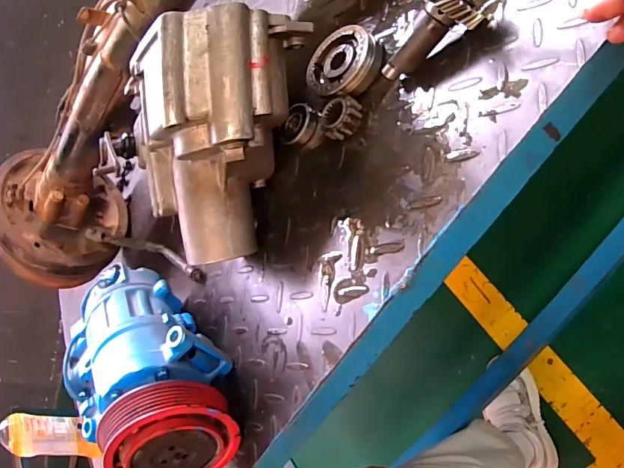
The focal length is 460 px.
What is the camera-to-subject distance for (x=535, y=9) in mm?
264

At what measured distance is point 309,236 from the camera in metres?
0.371

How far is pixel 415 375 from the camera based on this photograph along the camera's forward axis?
1.090 meters

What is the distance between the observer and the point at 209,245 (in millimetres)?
377

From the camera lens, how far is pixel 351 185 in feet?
1.149

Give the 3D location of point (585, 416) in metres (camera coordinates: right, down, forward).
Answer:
(0.532, 0.368, 0.747)

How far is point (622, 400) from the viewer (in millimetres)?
698

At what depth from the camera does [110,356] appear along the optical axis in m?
0.382

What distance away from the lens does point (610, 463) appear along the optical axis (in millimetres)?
682

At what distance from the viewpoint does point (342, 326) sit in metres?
0.321

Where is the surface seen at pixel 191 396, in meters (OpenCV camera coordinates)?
(-0.100, 0.121, 0.336)
